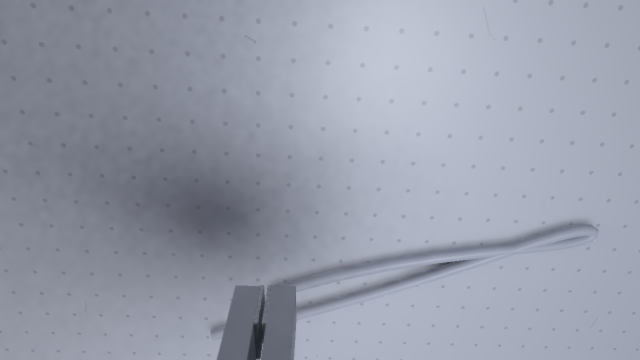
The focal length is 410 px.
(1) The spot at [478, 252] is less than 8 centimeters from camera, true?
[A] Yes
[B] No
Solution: [B] No
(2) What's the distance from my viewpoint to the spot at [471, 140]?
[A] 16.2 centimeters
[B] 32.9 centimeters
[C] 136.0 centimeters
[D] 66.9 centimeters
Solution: [A] 16.2 centimeters
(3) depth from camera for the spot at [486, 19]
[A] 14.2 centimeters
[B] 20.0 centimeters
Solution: [A] 14.2 centimeters
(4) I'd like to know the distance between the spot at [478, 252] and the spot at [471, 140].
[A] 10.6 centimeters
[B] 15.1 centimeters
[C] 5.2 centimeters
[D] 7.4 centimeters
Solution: [C] 5.2 centimeters
